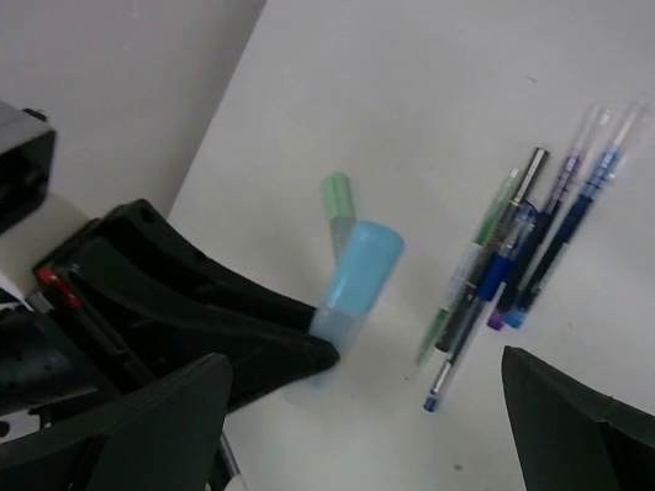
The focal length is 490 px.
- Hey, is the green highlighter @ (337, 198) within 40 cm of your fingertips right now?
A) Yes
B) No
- A
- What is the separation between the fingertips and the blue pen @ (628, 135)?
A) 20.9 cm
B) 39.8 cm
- A
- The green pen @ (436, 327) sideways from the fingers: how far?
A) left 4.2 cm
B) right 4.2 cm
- B
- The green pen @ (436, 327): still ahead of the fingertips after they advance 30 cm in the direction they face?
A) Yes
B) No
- B
